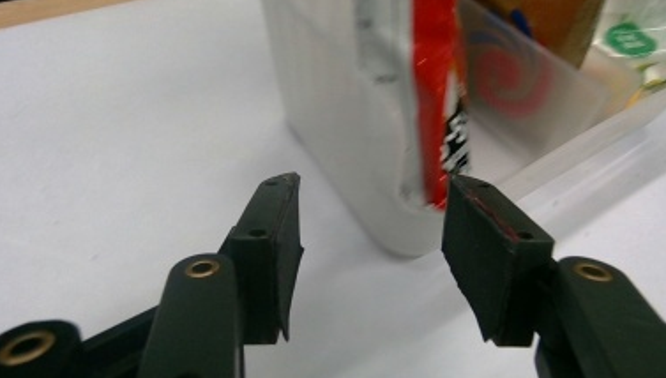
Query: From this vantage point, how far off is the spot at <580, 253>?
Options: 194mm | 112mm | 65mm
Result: 194mm
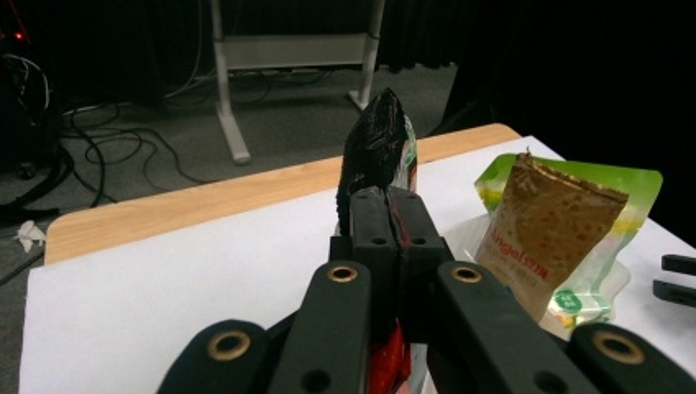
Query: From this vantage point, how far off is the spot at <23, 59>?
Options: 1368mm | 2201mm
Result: 1368mm
